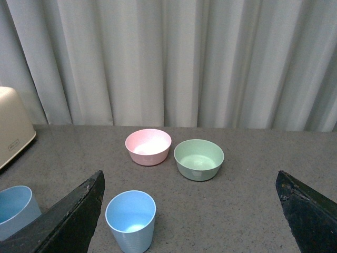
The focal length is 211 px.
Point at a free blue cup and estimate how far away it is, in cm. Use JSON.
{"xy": [130, 218], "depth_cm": 37.6}
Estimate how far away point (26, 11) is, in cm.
51.9
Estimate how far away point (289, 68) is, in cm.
63.3
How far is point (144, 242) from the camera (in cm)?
32.4
